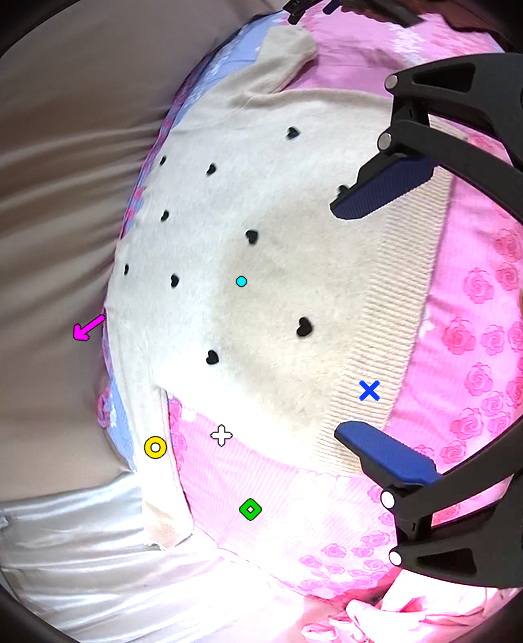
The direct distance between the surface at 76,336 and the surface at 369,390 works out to 64.4 cm.
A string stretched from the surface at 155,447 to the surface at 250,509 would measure 19.4 cm.
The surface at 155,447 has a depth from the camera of 36.6 cm.
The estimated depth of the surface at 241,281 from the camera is 29.4 cm.
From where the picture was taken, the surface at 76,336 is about 49.4 cm away.
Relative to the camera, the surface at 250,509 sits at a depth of 30.1 cm.
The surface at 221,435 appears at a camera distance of 31.8 cm.
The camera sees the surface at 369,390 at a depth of 22.2 cm.
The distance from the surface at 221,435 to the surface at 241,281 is 21.3 cm.
